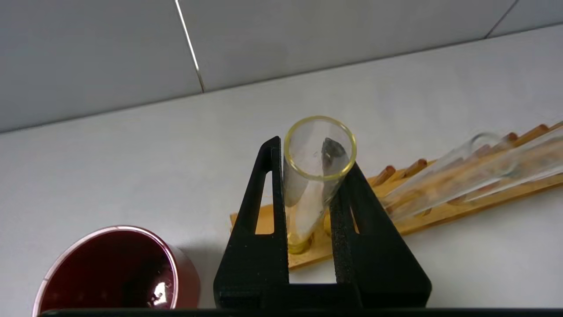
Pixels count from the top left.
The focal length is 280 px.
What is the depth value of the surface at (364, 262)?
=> About 7.2 cm
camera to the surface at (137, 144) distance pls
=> About 31.7 cm
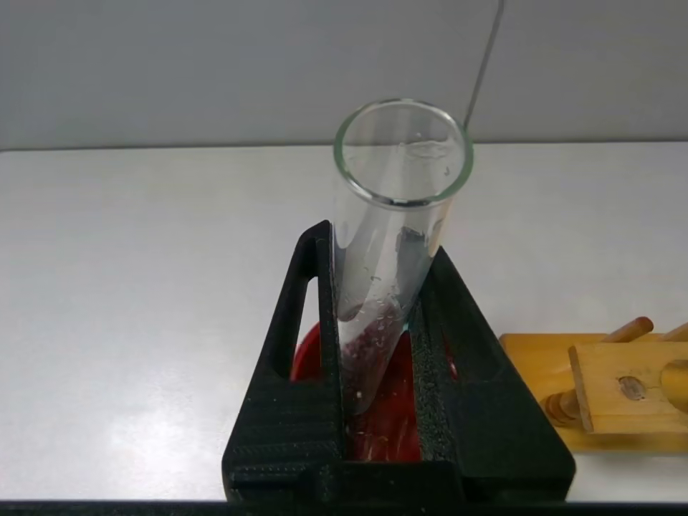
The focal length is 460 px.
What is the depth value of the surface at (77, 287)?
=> About 31.0 cm
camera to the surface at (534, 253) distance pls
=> About 31.7 cm
